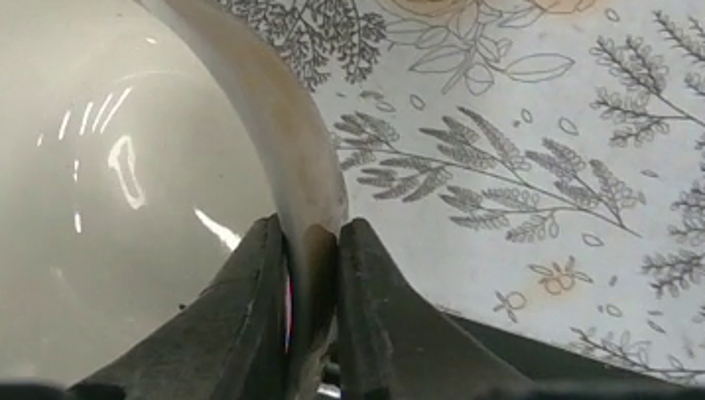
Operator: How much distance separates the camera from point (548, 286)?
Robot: Relative to the camera, point (548, 286) sits at a depth of 276 mm.
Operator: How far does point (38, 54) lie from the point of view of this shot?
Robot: In camera coordinates, point (38, 54) has a depth of 171 mm.
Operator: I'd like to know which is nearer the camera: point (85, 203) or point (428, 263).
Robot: Of point (85, 203) and point (428, 263), nearest the camera position is point (85, 203).
